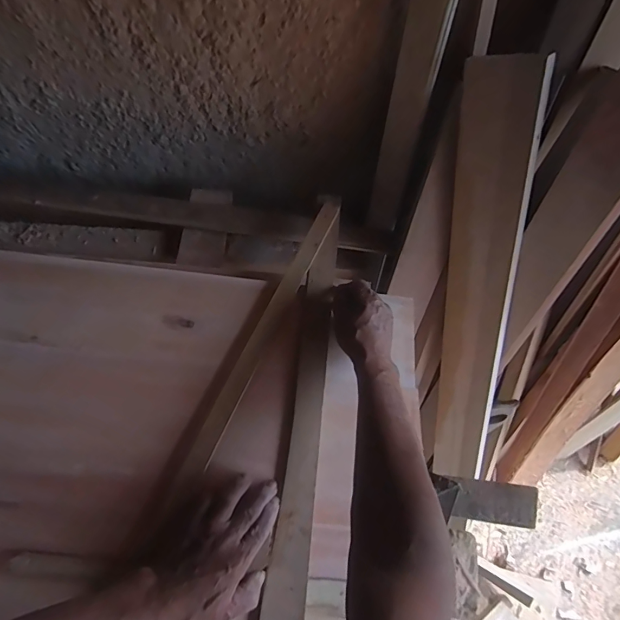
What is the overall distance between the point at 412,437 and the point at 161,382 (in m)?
0.350

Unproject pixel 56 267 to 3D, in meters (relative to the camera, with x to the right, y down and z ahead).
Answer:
(-0.382, -0.064, 0.636)

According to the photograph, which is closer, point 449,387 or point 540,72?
point 540,72

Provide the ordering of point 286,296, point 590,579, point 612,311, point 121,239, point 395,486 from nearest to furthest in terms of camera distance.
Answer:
point 395,486, point 286,296, point 612,311, point 121,239, point 590,579

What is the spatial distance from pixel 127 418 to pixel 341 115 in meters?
0.603

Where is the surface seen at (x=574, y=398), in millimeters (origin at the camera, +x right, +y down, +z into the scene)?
(610, 204, 975)

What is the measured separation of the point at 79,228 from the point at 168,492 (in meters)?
0.548

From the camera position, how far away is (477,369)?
0.767 meters

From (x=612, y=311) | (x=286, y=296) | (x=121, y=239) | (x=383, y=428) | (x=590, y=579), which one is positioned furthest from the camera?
(x=590, y=579)

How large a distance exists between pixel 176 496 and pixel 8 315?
0.362 m

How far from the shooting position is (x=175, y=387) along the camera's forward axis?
1.904ft

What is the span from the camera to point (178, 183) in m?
0.915

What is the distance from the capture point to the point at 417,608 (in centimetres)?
28.0

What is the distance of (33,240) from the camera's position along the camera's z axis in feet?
2.577

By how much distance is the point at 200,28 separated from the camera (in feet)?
2.092

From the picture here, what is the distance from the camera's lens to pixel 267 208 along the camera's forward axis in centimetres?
90.6

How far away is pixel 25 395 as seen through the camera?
0.566 meters

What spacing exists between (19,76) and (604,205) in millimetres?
923

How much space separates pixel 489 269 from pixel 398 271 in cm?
14.5

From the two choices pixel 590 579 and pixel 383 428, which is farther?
pixel 590 579

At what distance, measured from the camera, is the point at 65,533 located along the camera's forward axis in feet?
1.626

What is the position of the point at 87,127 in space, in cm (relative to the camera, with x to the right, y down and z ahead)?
(-42.4, -34.9, 80.7)

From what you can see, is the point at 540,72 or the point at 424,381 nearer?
the point at 540,72
